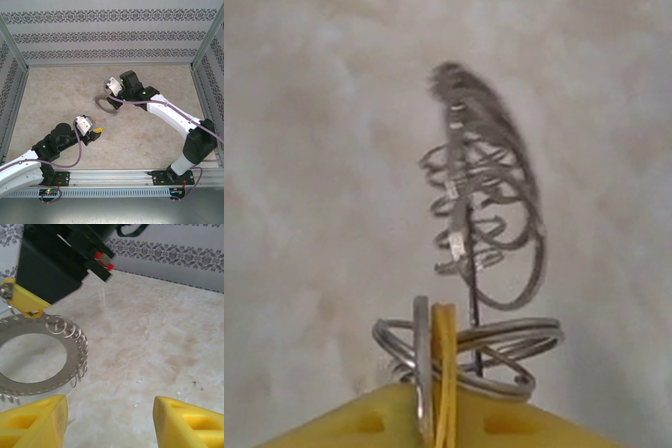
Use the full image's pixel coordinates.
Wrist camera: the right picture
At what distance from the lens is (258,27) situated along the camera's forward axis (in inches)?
13.91

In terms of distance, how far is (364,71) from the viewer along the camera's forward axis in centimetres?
34.4

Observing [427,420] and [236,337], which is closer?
[427,420]

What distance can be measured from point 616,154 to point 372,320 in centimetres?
12.3

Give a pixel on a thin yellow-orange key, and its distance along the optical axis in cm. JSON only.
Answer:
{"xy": [439, 413], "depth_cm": 8.0}

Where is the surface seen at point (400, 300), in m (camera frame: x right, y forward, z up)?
(-0.019, 0.313, -0.030)

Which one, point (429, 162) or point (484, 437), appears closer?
point (484, 437)

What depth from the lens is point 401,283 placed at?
0.314 metres

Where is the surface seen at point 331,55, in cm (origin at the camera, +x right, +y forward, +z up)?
(-5.4, 34.7, 7.8)

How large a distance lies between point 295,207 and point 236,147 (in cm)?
4.0

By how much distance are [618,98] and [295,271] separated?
15.7 cm

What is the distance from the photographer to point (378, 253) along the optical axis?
31.8 cm

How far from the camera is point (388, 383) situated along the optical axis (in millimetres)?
310

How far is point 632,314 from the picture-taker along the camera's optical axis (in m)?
0.307

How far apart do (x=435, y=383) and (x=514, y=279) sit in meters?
0.229

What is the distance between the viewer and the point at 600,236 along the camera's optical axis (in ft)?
1.038

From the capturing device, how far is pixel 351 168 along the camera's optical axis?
330mm

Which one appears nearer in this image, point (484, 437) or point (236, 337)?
point (484, 437)
